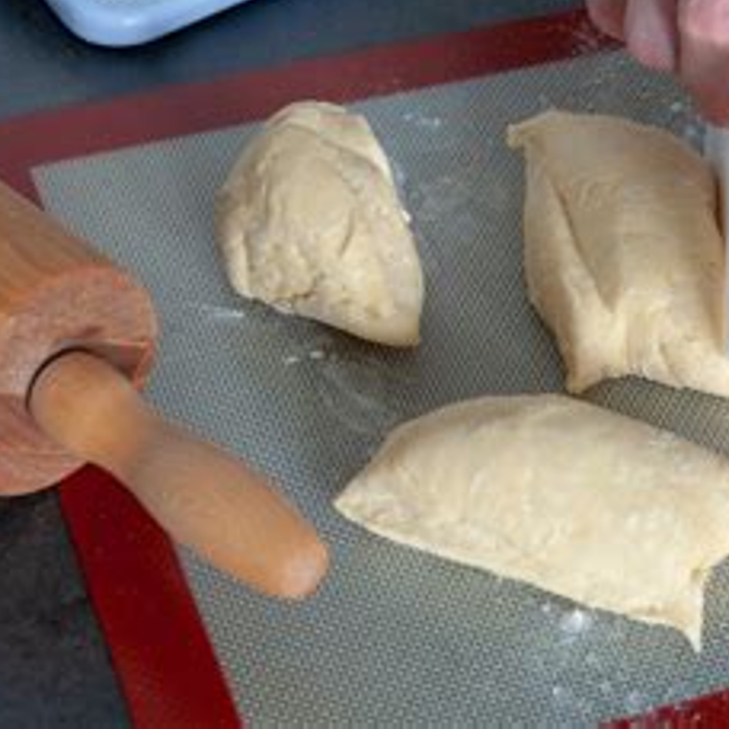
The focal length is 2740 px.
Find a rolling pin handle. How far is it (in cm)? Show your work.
Position in the image: (180, 478)
Edges: (39, 372), (314, 583)
Size in pixels = √((314 - 39)² + (583 - 372)²) = 347 px
Physical size ≈ 9.7 cm
Distance from the camera = focal length · physical size / size in pixels = 2740 · 9.7 / 347 = 76.6 cm
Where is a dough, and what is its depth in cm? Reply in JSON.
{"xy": [567, 503], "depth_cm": 83.1}
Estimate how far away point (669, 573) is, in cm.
82.7
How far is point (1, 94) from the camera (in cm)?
101.8
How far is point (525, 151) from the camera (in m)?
0.967
